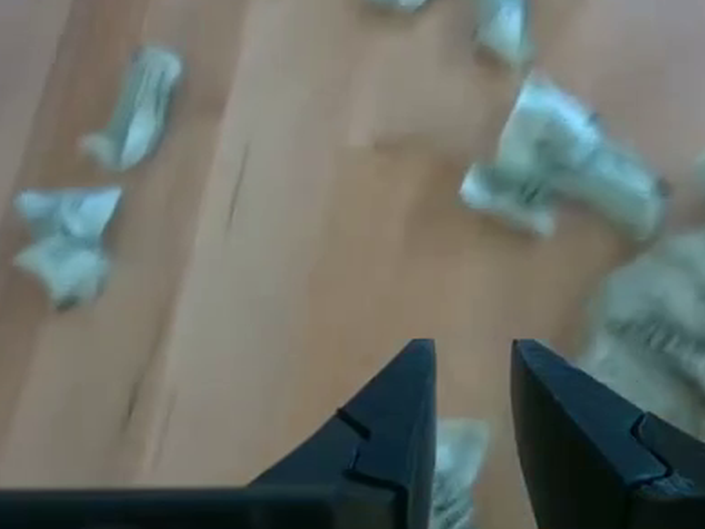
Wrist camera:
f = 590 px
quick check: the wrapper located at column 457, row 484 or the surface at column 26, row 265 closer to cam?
The wrapper located at column 457, row 484
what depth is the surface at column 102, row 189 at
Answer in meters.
0.215 meters
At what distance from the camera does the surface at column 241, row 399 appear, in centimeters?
18.3 centimeters
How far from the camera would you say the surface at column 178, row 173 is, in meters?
0.219 meters
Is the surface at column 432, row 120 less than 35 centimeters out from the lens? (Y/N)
Y
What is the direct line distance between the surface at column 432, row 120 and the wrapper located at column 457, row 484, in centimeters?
12.1 centimeters
